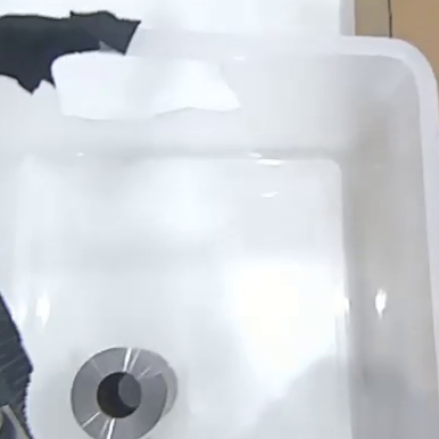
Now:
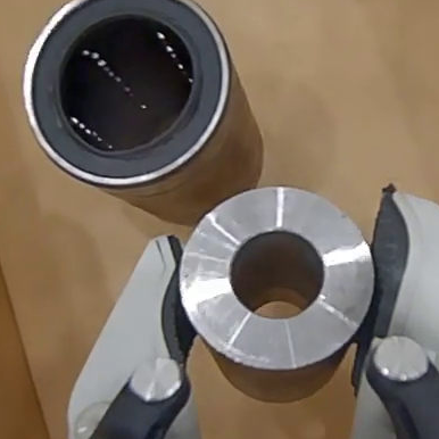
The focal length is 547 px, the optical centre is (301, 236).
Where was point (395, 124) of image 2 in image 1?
out of view
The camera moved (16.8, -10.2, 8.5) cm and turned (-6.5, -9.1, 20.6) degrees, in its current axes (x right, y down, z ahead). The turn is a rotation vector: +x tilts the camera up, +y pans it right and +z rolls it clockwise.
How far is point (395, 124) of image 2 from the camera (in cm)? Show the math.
Match in image 1: out of view, so can't triangulate
Depth ≈ 19.1 cm
